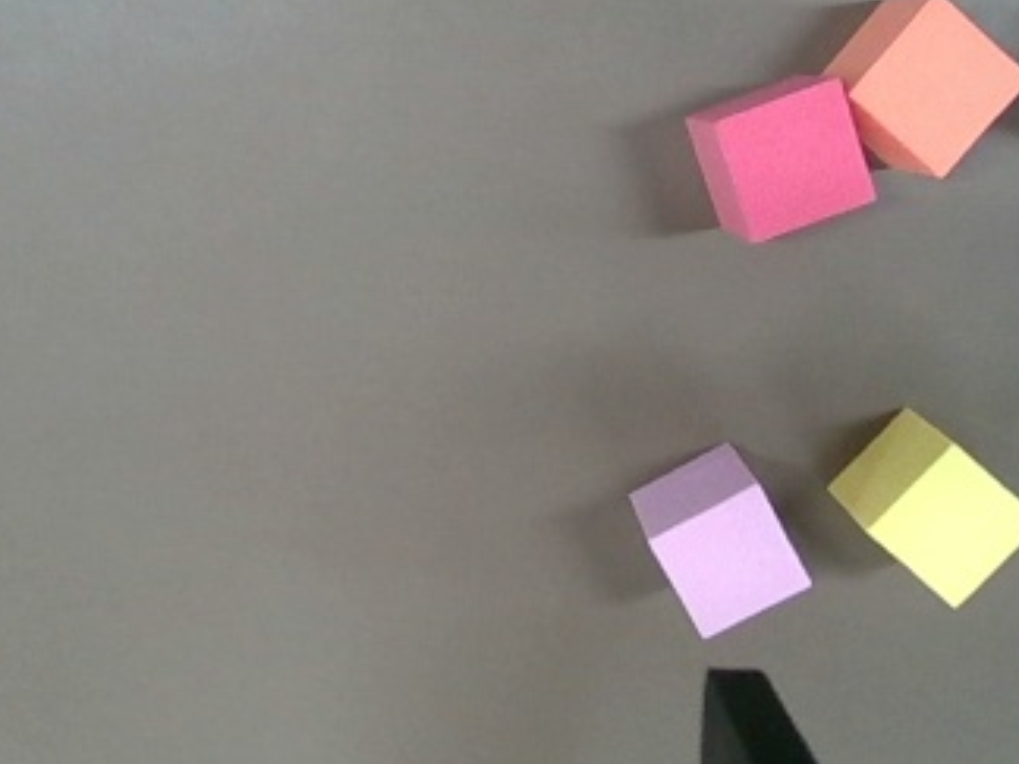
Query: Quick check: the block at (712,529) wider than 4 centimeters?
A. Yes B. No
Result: A. Yes
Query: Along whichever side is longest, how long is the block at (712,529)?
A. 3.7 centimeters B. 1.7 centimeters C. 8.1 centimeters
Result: C. 8.1 centimeters
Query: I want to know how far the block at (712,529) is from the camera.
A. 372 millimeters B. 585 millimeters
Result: B. 585 millimeters
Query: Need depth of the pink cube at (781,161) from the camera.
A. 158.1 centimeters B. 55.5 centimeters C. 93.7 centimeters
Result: B. 55.5 centimeters
